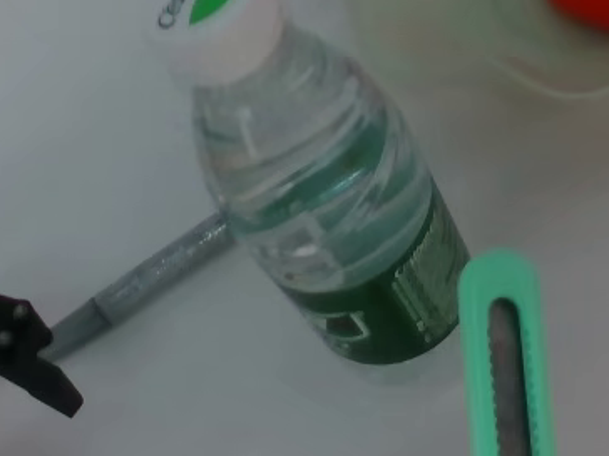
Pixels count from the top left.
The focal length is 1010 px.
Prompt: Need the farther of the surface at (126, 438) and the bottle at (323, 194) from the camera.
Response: The surface at (126, 438) is deeper.

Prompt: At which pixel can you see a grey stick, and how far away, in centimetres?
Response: (148, 281), 42 cm

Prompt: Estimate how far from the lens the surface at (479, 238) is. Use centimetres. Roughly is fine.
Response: Roughly 38 cm from the viewpoint.

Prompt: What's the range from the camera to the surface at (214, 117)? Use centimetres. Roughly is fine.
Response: It's 26 cm away.

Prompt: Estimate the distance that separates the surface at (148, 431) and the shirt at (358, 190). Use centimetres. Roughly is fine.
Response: I can't find the shirt in this picture.

